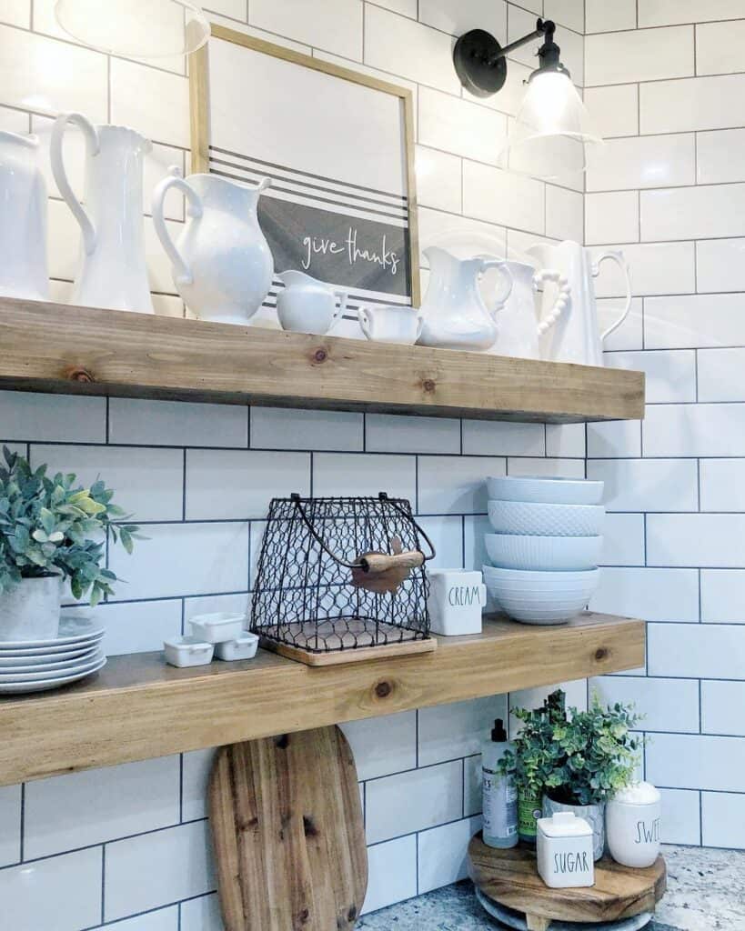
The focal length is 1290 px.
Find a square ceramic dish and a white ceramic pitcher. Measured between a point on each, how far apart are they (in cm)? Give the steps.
Square ceramic dish: pixel (218, 626), depth ≈ 167.7 cm
White ceramic pitcher: pixel (107, 215), depth ≈ 163.2 cm
Difference in the image plane ≈ 54.5 cm
Depth difference = 167.7 - 163.2 = 4.5 cm
Distance = √(difference in the image plane² + depth difference²) = √(54.5² + 4.5²) = 54.7 cm
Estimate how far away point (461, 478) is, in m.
2.07
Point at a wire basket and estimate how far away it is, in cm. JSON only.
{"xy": [341, 579], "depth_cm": 191.9}
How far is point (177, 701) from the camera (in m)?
1.58
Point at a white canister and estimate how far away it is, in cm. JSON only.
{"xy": [634, 825], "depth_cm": 194.0}
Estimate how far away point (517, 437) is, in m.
2.15
